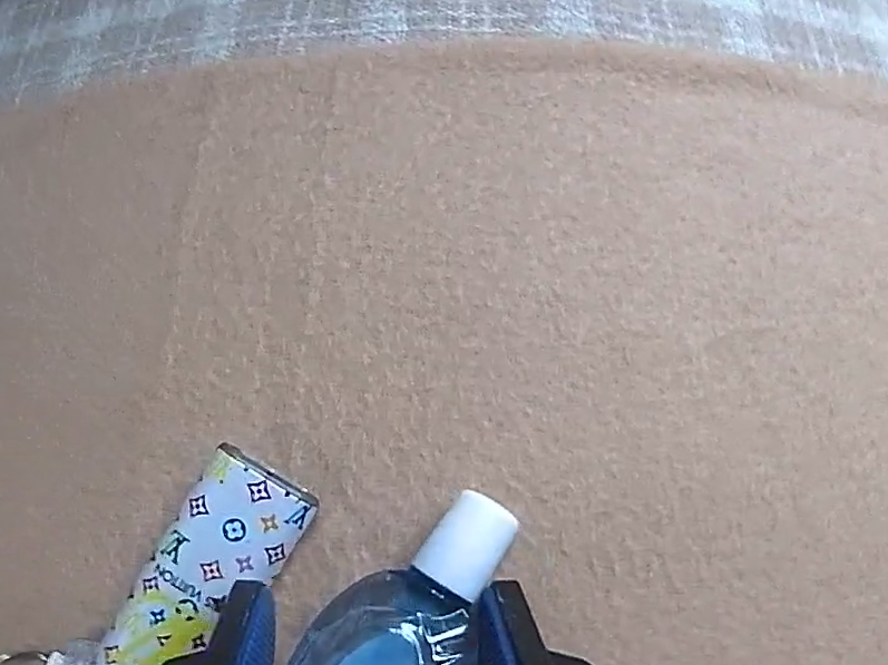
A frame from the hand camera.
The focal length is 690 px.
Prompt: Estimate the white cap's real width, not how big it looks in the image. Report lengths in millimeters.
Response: 13

